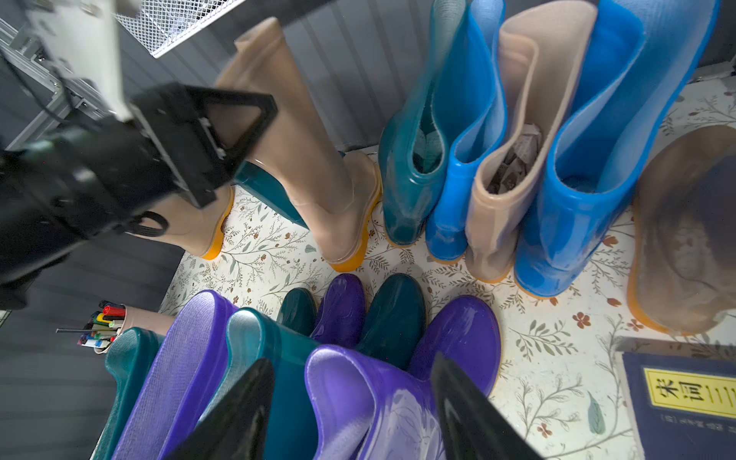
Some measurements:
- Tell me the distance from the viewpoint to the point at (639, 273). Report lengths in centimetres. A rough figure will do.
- In this image, the depth of the point at (639, 273) is roughly 27 cm.
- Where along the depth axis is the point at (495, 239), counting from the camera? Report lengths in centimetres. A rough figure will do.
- The picture puts the point at (495, 239) at a depth of 23 cm.
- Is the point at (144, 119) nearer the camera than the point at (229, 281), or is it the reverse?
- Looking at the point at (144, 119) and the point at (229, 281), the camera sits closer to the point at (144, 119).
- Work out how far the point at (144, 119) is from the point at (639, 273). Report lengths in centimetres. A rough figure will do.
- The direct distance between the point at (144, 119) and the point at (639, 273) works out to 45 cm.
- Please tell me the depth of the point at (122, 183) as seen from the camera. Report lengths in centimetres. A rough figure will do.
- The distance between the lens and the point at (122, 183) is 15 cm.
